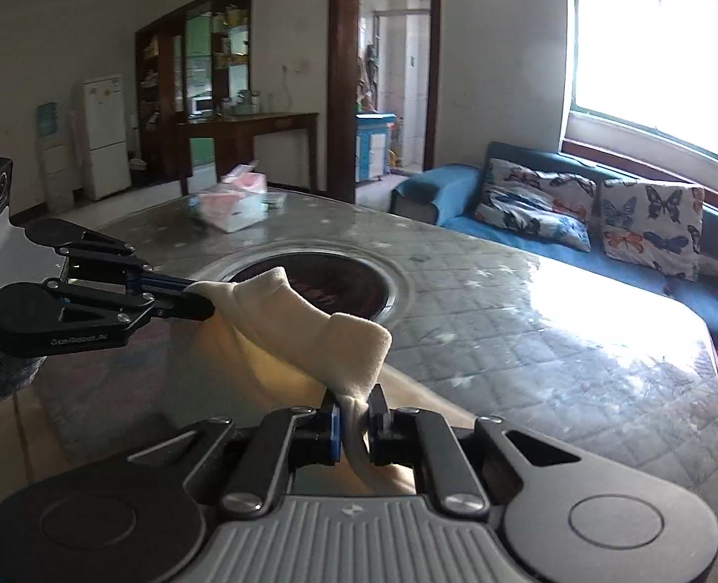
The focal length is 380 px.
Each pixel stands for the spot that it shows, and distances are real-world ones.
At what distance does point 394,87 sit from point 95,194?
144.73 inches

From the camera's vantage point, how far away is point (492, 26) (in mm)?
1690

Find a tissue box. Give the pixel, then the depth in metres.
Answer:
(235, 200), 0.663 metres

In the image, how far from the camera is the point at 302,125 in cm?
252.6

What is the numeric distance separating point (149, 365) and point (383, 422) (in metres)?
0.343

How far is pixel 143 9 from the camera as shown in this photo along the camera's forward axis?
10.389 feet

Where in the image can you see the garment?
(301, 326)

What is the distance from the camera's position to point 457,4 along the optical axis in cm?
172.0

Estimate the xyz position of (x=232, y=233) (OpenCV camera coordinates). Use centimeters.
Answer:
(-23.8, -11.0, 68.0)

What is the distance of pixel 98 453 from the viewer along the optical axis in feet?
0.818

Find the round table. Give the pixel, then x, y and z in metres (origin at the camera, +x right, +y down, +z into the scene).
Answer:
(555, 335), at (0.243, 0.053, 0.421)

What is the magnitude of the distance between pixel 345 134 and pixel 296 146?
0.377 meters

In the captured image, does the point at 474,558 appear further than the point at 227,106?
No

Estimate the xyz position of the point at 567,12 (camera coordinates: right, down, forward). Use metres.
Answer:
(1.154, -1.548, 1.415)

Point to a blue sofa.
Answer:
(504, 237)

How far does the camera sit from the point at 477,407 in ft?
1.045

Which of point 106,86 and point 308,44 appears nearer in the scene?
point 308,44

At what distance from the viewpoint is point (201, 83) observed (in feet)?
12.697

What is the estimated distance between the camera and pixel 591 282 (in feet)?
1.814

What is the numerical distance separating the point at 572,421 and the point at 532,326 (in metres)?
0.158

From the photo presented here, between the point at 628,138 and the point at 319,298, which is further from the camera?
the point at 628,138
